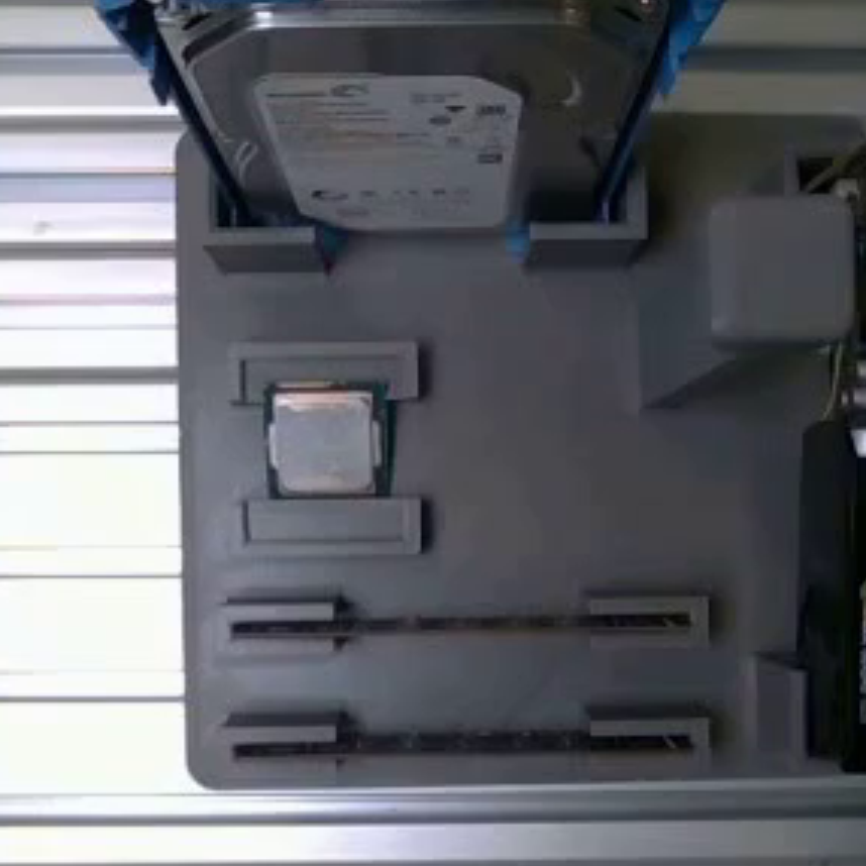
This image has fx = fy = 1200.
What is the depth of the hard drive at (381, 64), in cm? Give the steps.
Real size ≈ 11.0 cm
Endpoints: (142, 63), (675, 67)
Size in the image = √((675 - 142)² + (67 - 63)²) = 533 px
Distance = focal length · real size / size in the image = 1200 · 11.0 / 533 = 24.8 cm
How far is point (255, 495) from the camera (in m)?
0.37
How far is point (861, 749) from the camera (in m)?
0.31
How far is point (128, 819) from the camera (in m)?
0.38
